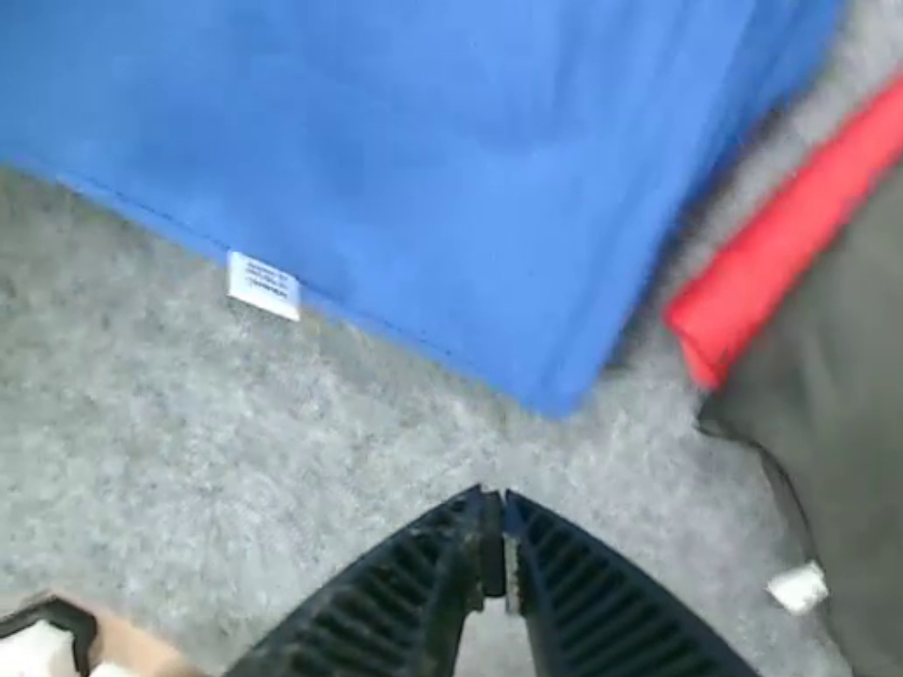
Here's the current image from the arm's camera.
The white label less wide than 3 cm?
Yes

How far back from the lens is the blue shirt seen at 438,156?
Around 19.4 cm.

What distance separates the red shirt seen at 823,210 from the camera?
19.1 cm or so.

How far does the white label extend at its longest?
It's about 1.9 cm long.

